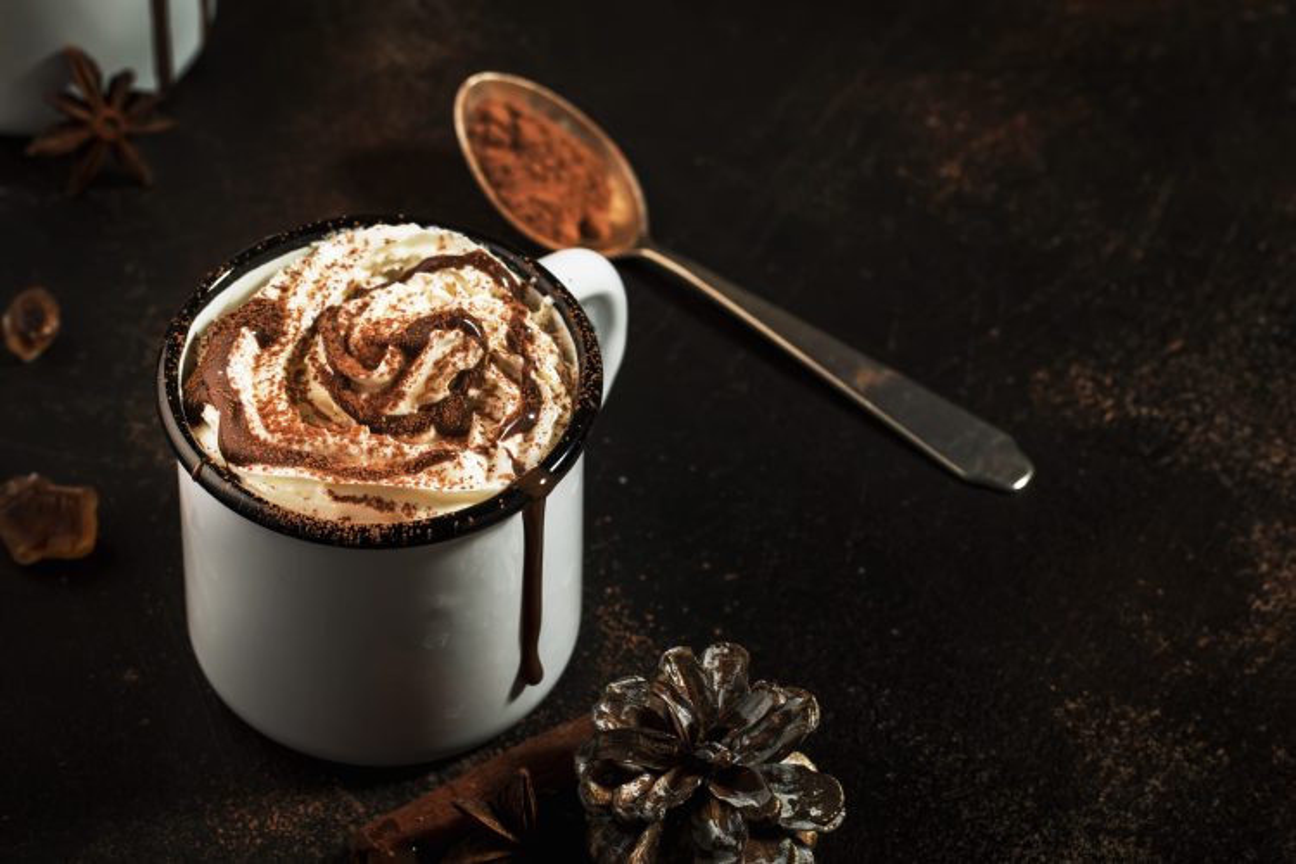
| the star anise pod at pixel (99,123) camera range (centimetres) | 59.5 |
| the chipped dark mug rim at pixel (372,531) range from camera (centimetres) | 45.0 |
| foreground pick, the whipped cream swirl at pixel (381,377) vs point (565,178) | whipped cream swirl at pixel (381,377) |
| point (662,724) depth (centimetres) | 48.2 |
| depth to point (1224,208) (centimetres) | 63.5 |
